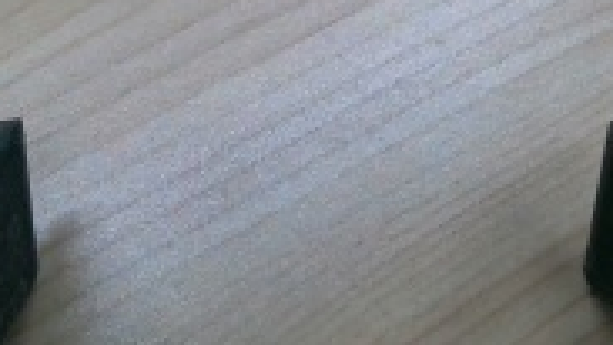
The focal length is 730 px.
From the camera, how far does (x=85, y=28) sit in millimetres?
119

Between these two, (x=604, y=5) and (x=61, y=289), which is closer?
(x=61, y=289)

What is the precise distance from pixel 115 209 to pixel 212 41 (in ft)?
0.108

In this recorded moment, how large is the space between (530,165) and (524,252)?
1.4 cm

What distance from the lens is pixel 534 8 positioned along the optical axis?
0.419 feet

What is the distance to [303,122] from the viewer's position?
115 mm

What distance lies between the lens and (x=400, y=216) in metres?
0.110

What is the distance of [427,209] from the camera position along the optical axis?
0.363ft

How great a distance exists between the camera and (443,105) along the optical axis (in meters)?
0.118

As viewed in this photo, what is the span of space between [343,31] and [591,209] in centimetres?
4.7

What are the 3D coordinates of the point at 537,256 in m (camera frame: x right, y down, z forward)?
(0.033, 0.012, 0.109)

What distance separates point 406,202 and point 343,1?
38mm

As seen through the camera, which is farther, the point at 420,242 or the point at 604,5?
the point at 604,5

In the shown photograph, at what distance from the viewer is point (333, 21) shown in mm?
124

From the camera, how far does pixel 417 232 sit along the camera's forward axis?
0.109m

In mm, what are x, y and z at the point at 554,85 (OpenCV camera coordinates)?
(40, -14, 121)

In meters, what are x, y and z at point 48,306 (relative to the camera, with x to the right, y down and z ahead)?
(-0.036, 0.019, 0.100)

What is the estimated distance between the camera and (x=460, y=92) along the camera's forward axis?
4.71 inches

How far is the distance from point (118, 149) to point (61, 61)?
1.9 centimetres
